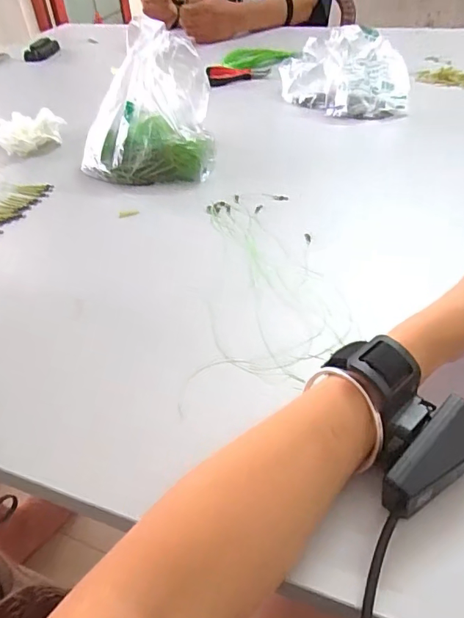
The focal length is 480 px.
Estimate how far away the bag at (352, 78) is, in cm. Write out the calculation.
Opposite edges: (278, 72), (407, 72)
Physical span ≈ 19.4 cm
Span in pixels = 407 − 278 = 129 px
Distance = focal length × physical span ÷ span in pixels = 480 × 19.4 ÷ 129 = 72.2 cm
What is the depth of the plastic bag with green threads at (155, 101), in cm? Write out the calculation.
Opposite edges: (142, 16), (142, 186)
Physical span ≈ 21.0 cm
Span in pixels = 186 − 16 = 170 px
Distance = focal length × physical span ÷ span in pixels = 480 × 21.0 ÷ 170 = 59.3 cm
